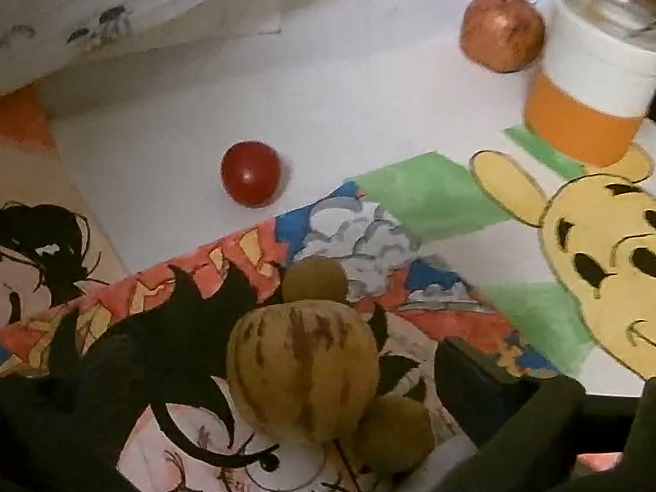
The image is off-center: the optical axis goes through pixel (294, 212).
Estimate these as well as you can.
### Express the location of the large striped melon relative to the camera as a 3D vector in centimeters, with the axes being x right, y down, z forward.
0.4, 4.6, 16.7

